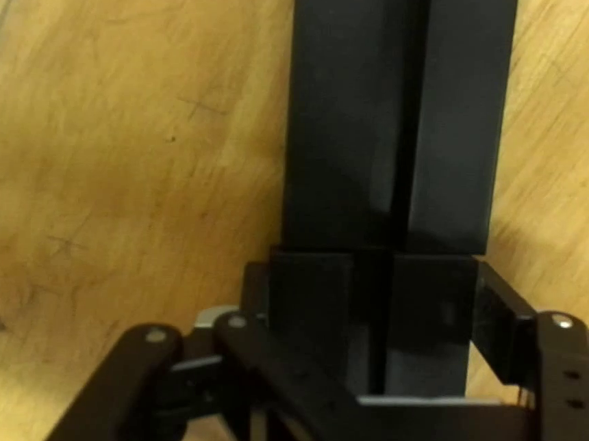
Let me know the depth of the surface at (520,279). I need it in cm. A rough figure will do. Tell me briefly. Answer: The surface at (520,279) is at a depth of 18 centimetres.
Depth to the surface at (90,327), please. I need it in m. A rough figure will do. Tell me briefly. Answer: The distance from the camera to the surface at (90,327) is 0.17 metres.
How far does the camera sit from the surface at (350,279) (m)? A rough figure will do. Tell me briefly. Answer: The surface at (350,279) appears at a camera distance of 0.14 metres.
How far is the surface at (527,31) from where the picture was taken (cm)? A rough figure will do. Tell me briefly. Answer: The distance between the lens and the surface at (527,31) is 16 centimetres.
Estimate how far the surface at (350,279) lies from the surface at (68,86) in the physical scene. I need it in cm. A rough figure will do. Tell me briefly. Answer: The real-world distance between the surface at (68,86) and the surface at (350,279) is approximately 10 centimetres.
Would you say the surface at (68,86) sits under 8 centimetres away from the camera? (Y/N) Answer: N.
